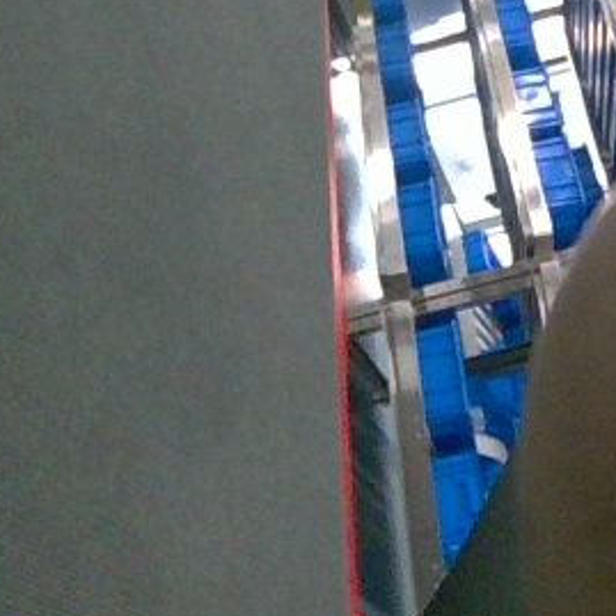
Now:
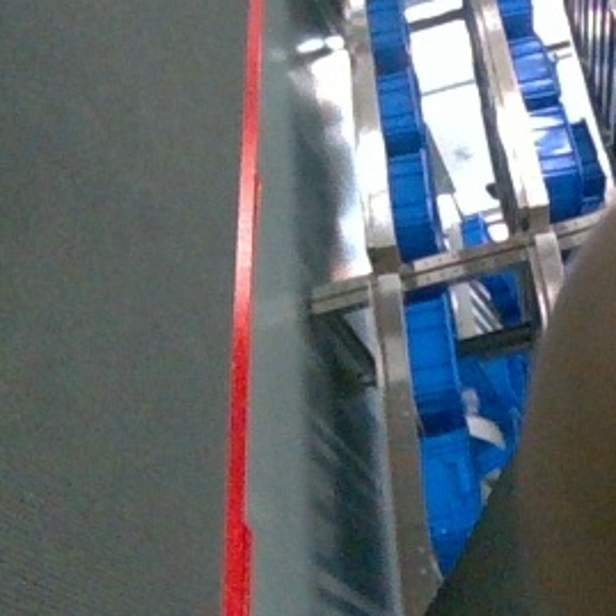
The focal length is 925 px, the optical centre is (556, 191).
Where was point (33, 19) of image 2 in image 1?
[204, 237]
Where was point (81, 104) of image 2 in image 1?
[234, 292]
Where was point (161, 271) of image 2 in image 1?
[288, 410]
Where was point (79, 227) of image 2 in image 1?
[242, 395]
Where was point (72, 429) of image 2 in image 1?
[254, 554]
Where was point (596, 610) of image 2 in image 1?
on the gripper
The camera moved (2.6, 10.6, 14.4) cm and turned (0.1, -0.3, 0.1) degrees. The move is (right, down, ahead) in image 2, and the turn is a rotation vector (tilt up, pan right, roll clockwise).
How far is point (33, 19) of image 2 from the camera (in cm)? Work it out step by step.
In image 1: (204, 237)
Lens distortion: too large to triangulate
Depth by eye: about 41.1 cm
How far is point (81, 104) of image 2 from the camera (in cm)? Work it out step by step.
In image 1: (234, 292)
Lens distortion: small
With the camera's turn undone = (234, 292) rotated by (-0.1, 0.3, -0.1) degrees = (240, 294)
Parallax in y = 294 - 104 = 190 px
Pixels from centre = 294 - 191 = 103 px
Depth = (focal length * move down - pixels from centre * move ahead) / parallax = (925 * 10.6 - 103 * 14.4) / 190 = (9805 - 1483.2) / 190 = 8321.8 / 190 = 43.8 cm
